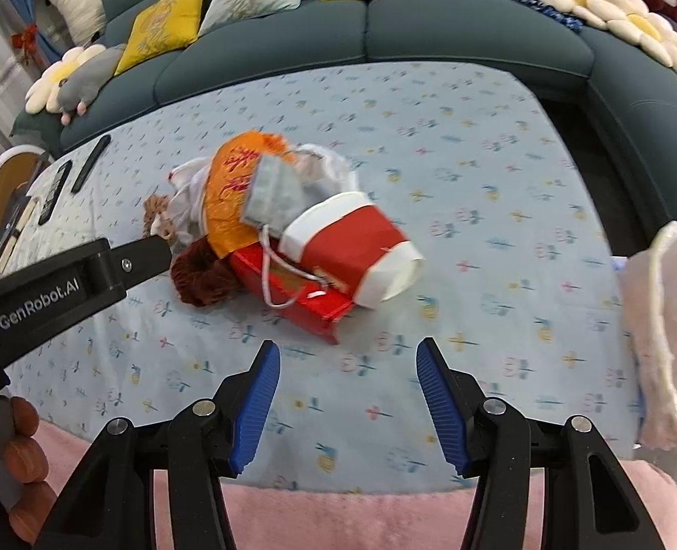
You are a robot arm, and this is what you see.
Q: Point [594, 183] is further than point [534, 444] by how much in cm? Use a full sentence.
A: The extra depth of point [594, 183] over point [534, 444] is 66.5 cm.
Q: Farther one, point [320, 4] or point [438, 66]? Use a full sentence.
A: Out of point [320, 4] and point [438, 66], the one further from the camera is point [320, 4].
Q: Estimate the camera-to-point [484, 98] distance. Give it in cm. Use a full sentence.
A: Looking through the camera, point [484, 98] is about 33.4 cm away.
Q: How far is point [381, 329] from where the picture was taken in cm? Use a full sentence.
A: Point [381, 329] appears at a camera distance of 22.8 cm.
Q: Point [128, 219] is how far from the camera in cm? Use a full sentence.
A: Looking through the camera, point [128, 219] is about 34.7 cm away.
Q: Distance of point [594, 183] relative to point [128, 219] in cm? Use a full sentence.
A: The 3D distance between point [128, 219] and point [594, 183] comes to 121.0 cm.
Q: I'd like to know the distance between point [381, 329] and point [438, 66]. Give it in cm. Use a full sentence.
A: The vector from point [381, 329] to point [438, 66] has a length of 41.6 cm.
